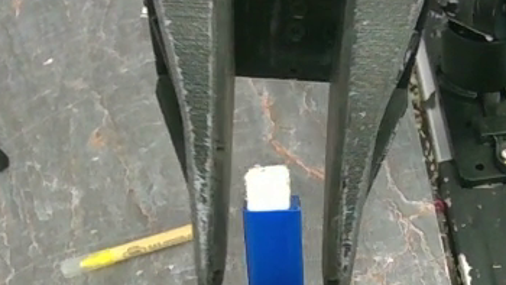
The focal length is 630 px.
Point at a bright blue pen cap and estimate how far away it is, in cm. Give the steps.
Position in the image: (273, 262)
Edge pixels: (246, 262), (303, 259)
Size in pixels = √((303 − 246)² + (262 − 259)²) = 57 px
Actual size ≈ 1.2 cm
Depth = focal length × actual size ÷ size in pixels = 630 × 1.2 ÷ 57 = 13.3 cm
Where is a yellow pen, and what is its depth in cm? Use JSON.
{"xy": [129, 251], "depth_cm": 45.7}
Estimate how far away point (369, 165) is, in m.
0.14
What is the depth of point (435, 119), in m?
0.48
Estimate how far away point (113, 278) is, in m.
0.46
